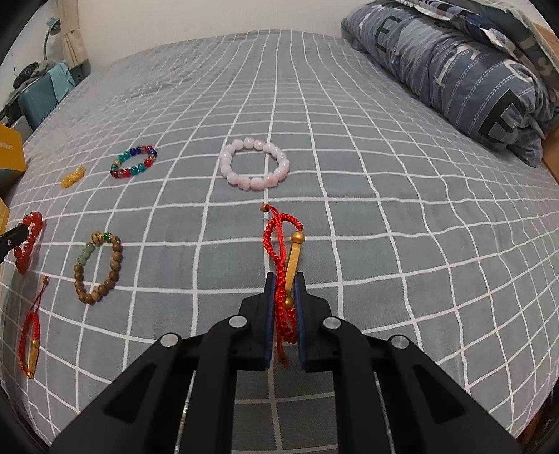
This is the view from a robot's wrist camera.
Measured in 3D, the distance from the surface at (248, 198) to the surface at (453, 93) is 49.6 cm.
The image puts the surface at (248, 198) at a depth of 18.1 cm.
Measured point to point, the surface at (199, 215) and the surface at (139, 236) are 5.5 cm apart.
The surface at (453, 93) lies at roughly 29.9 cm from the camera.
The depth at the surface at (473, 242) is 15.4 cm.
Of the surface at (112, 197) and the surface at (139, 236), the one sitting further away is the surface at (112, 197).
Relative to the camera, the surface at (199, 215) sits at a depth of 17.0 cm.
